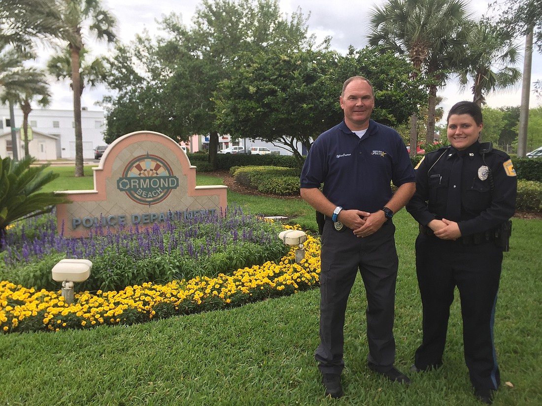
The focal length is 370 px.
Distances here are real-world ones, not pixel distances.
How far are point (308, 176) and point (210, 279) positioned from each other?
2392 millimetres

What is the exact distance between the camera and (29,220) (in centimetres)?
679

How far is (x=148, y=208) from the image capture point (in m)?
6.68

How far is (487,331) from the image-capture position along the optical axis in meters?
2.43

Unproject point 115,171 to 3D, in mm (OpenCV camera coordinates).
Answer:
(-2672, -551, 6438)

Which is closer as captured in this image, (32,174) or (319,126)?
(32,174)

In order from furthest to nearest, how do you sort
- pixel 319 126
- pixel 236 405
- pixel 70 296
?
1. pixel 319 126
2. pixel 70 296
3. pixel 236 405

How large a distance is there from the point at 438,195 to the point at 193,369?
84.0 inches

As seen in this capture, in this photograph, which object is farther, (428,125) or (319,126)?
(428,125)

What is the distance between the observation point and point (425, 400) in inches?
95.9

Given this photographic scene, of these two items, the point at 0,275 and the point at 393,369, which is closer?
the point at 393,369

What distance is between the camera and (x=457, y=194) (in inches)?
94.8

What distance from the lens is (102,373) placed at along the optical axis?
269 cm

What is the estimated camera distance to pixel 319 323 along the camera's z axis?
3.52 metres

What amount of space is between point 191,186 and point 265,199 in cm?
494

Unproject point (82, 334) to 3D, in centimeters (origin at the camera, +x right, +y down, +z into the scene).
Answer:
(-164, 114, 326)

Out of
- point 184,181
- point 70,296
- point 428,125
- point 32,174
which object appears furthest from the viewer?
point 428,125

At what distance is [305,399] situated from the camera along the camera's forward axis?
8.09 ft

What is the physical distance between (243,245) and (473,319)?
3.24 m

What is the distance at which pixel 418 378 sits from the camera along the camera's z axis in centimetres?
265

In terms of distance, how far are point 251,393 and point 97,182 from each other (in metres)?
4.97

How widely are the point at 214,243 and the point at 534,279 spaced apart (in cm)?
413

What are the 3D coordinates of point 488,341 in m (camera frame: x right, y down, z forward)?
(1.42, 0.90, 2.44)
